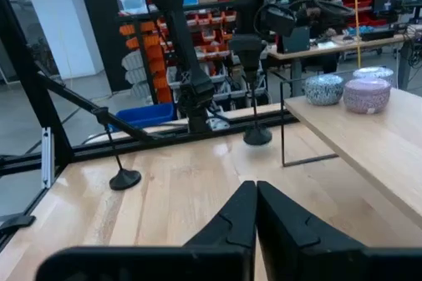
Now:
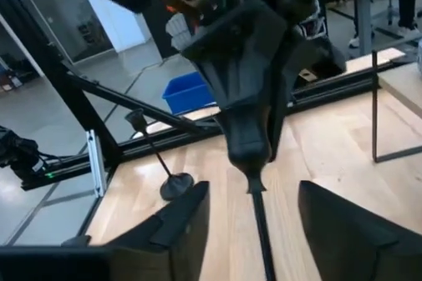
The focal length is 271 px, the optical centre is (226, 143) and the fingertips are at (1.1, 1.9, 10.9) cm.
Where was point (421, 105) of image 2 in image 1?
[307, 118]
